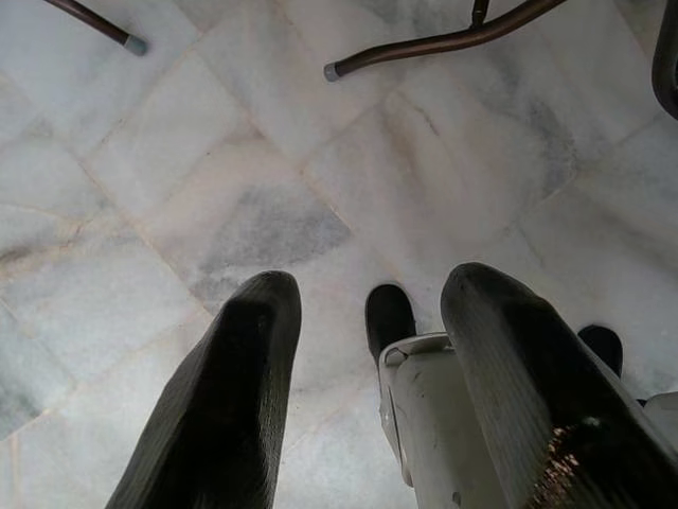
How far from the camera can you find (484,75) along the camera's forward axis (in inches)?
27.31

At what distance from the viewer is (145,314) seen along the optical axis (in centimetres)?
68.6

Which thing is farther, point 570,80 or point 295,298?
point 570,80

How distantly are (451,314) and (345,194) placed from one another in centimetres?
59.6

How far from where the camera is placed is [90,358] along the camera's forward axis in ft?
2.250

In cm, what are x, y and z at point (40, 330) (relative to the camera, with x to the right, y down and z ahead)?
(-48.5, 12.6, 69.4)

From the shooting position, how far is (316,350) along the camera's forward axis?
2.195 ft

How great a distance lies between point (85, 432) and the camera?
0.678m

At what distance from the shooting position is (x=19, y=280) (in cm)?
70.2

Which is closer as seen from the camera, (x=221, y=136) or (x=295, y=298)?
(x=295, y=298)

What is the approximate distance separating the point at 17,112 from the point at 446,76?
0.720 m

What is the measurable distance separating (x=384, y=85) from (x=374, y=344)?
0.410m

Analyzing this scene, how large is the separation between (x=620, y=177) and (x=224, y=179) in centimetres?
62.8

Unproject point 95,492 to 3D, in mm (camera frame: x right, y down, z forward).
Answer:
(-382, 375, 670)

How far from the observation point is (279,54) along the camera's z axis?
0.708m

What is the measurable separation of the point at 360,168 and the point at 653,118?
18.49 inches

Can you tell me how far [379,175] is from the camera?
68.6cm

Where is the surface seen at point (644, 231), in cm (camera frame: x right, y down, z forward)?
(47.1, -3.2, 66.3)

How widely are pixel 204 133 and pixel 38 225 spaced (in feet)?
1.032

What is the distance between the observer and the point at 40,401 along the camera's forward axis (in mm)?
685

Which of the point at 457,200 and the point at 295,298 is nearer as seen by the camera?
the point at 295,298
